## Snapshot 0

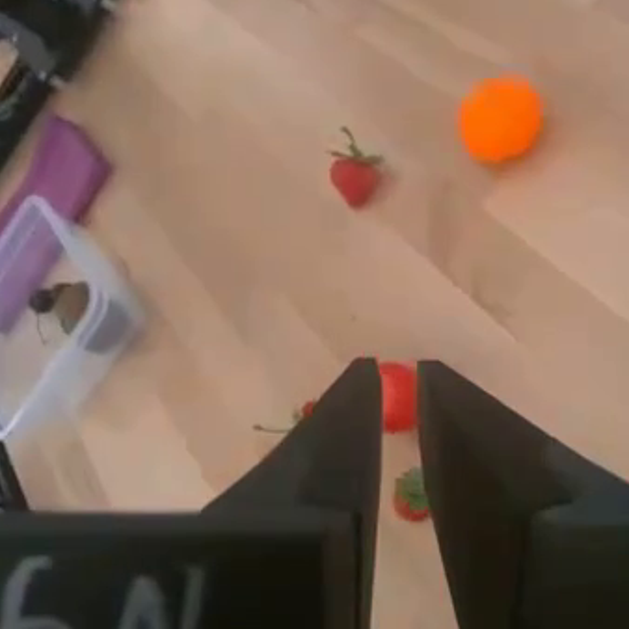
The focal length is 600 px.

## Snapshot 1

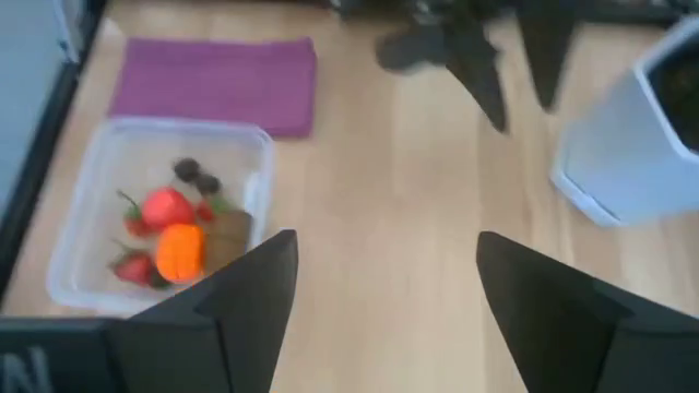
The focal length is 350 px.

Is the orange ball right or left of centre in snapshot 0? right
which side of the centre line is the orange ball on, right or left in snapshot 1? left
